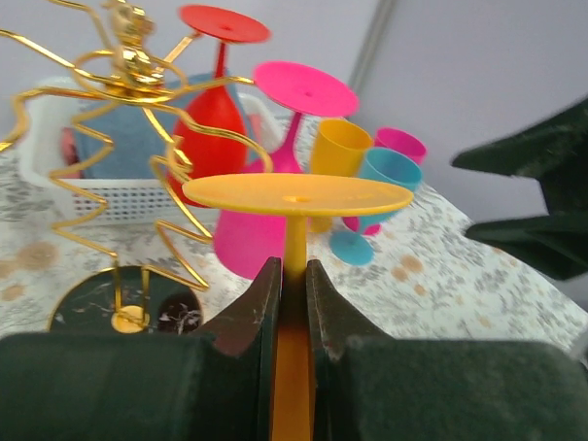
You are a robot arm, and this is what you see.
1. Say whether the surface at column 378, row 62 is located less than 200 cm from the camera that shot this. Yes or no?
Yes
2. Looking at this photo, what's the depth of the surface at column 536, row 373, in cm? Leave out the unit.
3.2
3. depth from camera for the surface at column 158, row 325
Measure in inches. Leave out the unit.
16.1
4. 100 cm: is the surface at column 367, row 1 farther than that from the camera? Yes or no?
No
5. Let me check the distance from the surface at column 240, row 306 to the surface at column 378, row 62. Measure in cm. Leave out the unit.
96.1
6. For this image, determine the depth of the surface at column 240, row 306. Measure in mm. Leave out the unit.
97
